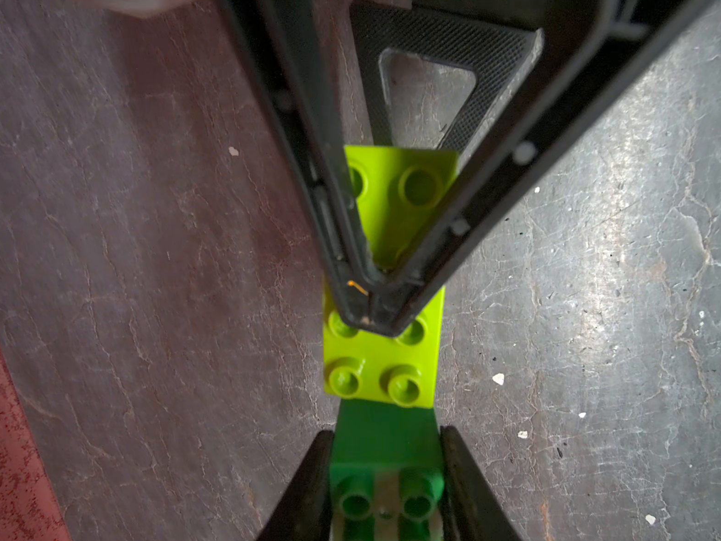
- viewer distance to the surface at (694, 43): 145 millimetres
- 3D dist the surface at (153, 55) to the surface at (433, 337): 258 millimetres
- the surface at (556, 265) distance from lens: 189 millimetres
